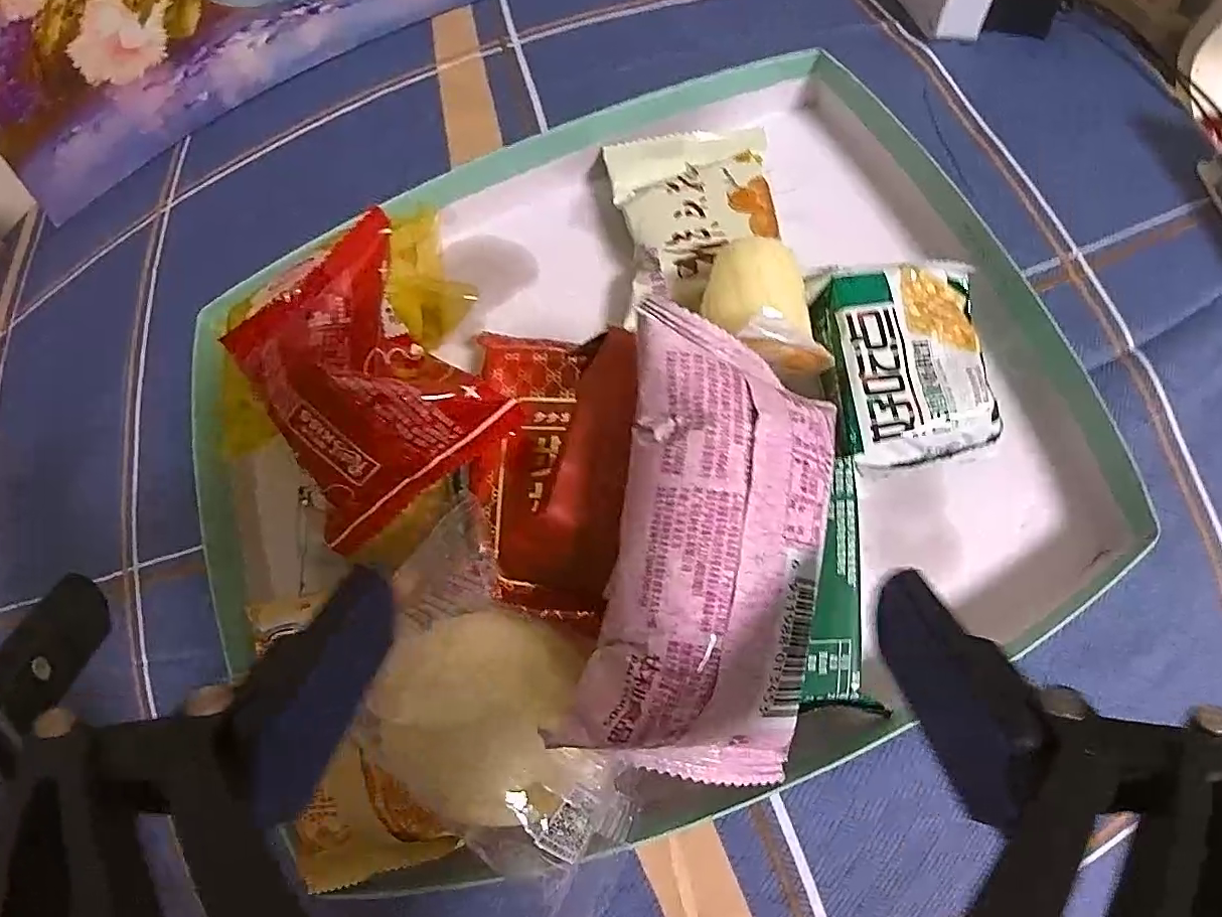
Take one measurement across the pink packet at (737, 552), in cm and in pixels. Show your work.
True size ≈ 4.4 cm
Opposite edges: (621, 527), (817, 570)
Apparent size = √((817 - 621)² + (570 - 527)²) = 201 px
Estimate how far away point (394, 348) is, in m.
0.17
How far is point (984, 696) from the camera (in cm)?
6.5
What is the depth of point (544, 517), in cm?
15.4
